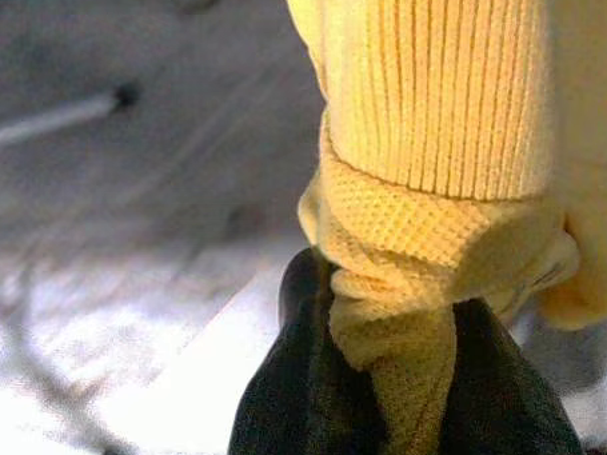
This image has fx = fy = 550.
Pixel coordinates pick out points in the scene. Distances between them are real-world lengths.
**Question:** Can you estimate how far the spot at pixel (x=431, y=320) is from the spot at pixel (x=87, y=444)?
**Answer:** About 737 millimetres.

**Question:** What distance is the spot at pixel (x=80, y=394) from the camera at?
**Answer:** About 696 millimetres.

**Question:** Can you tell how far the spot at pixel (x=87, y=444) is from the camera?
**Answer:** Maybe 686 millimetres.

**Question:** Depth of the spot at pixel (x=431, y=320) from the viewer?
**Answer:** Somewhere near 60 millimetres.

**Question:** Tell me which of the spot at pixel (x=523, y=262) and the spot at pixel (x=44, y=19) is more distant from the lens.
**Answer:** The more distant is the spot at pixel (x=44, y=19).

